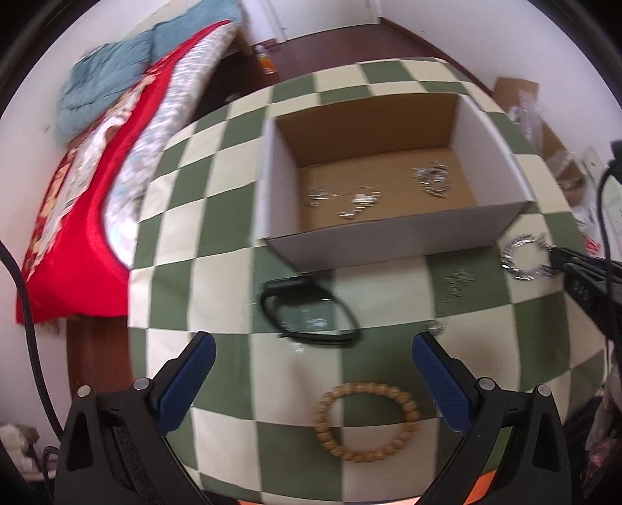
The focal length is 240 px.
Estimate how far from the lens point (363, 322) is. (Unit: centimetres) Return JSON.
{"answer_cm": 17.9}
Of point (462, 195) and point (225, 173), which is a longer way from the camera? Return JSON.
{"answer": "point (225, 173)"}
Point (134, 326) further away than point (415, 398)? Return JSON.
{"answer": true}
Distance between point (462, 195) and point (415, 398) please
(Unit: centimetres) Return JSON.
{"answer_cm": 18.2}
Estimate, in the real 3D scene, the distance from point (134, 326) to point (363, 322). (Unit: centimetres) Return JSON.
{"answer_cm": 28.2}
Work out how far point (375, 190) is from the camera's viewpoint. (Unit: centimetres) Return JSON.
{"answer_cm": 21.1}
